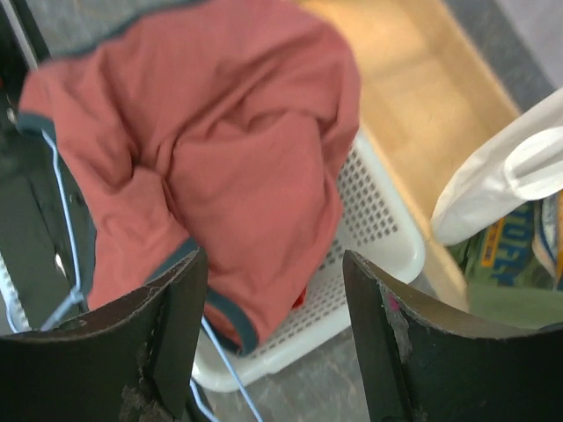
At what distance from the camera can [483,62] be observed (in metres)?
0.496

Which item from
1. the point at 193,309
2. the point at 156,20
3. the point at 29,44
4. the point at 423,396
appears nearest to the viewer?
the point at 423,396

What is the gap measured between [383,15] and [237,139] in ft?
1.319

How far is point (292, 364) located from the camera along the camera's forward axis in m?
0.419

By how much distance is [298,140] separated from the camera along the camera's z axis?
0.329 metres

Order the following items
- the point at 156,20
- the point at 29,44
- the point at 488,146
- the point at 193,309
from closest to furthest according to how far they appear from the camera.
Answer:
the point at 193,309 < the point at 156,20 < the point at 488,146 < the point at 29,44

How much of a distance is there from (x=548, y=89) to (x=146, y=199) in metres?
0.677

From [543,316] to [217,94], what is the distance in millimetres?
336

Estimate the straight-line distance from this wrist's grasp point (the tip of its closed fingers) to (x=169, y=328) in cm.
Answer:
6.2

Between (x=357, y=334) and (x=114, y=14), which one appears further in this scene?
(x=114, y=14)

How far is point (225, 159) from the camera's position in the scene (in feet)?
1.056

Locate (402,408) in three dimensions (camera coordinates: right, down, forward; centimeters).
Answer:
(2.9, 4.7, 8.1)

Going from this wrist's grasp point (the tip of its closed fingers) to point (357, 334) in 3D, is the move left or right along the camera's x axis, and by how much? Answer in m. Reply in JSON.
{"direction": "right", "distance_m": 0.030}

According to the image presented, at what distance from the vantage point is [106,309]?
0.085m

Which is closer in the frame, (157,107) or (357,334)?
(357,334)

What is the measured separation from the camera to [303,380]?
1.369ft

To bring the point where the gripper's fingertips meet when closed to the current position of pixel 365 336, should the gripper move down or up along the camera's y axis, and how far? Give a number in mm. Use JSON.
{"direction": "down", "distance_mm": 20}

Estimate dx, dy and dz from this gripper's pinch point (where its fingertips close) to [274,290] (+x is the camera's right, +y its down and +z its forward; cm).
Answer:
(-0.3, 5.4, 17.8)

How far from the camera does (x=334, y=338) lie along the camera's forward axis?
43.5 centimetres

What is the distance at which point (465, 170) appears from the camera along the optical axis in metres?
0.436

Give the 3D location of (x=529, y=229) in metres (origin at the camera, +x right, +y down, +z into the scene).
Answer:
(0.284, 0.021, 0.387)

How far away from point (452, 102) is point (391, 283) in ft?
1.748

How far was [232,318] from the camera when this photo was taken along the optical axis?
316 millimetres

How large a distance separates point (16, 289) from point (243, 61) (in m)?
0.360

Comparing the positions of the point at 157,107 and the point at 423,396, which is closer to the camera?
the point at 423,396

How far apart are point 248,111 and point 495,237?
1.058 ft

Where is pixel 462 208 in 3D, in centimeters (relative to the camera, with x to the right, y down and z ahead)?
(17.6, -0.3, 33.0)
